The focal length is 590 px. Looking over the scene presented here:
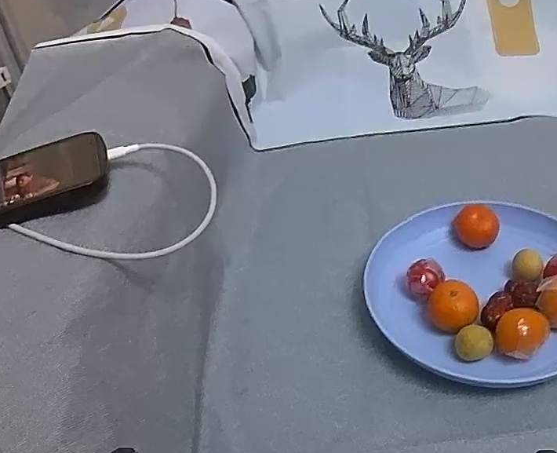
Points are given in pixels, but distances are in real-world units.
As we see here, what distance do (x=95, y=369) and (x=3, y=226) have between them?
0.122 meters

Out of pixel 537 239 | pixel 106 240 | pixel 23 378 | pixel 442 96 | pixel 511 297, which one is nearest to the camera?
pixel 23 378

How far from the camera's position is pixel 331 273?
1.595 ft

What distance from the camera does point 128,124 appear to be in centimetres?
43.6

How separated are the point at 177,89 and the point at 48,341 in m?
0.291

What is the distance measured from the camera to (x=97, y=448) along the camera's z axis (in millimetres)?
260

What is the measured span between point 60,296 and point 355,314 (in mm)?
229

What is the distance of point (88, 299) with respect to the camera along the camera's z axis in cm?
31.0

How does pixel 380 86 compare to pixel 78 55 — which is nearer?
pixel 78 55

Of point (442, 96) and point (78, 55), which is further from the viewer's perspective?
point (442, 96)

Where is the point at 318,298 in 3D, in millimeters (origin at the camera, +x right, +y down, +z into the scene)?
(32, 58, 466)

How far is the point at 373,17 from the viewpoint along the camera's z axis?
707 millimetres

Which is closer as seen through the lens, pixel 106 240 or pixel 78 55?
pixel 106 240

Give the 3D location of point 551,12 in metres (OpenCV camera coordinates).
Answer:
(0.345, -0.293, 0.670)

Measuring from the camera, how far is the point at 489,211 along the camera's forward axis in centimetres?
46.9

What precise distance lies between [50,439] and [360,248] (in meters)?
0.324

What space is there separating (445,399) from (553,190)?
267 millimetres

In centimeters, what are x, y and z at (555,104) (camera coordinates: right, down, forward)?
(32.9, -15.8, 64.1)

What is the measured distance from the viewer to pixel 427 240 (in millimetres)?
481

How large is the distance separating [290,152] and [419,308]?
11.14 inches

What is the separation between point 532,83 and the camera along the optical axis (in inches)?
26.30

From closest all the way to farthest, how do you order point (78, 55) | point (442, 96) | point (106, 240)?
point (106, 240), point (78, 55), point (442, 96)

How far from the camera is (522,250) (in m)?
0.433
